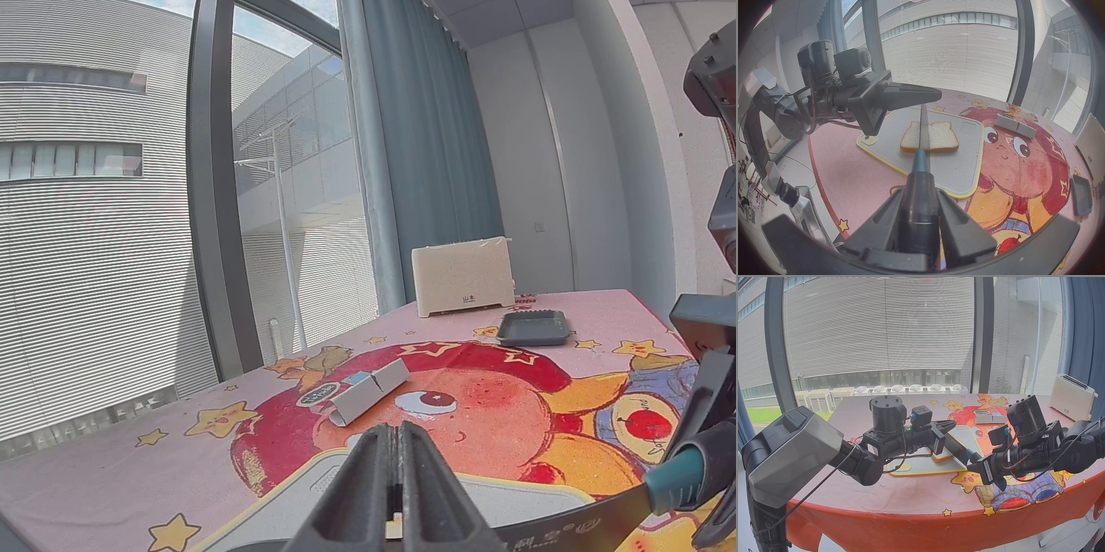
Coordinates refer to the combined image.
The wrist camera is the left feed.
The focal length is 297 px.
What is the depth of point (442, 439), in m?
0.219
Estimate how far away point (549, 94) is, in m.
2.186
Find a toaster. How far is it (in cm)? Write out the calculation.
Pixel: (463, 275)
Endpoints: (415, 283), (511, 270)
Apparent span = √((511 - 415)² + (283 - 270)²) = 97 px
True span ≈ 22.0 cm
Distance from the camera = focal length × true span / apparent span = 297 × 22.0 / 97 = 67.4 cm
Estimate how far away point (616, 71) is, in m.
1.407
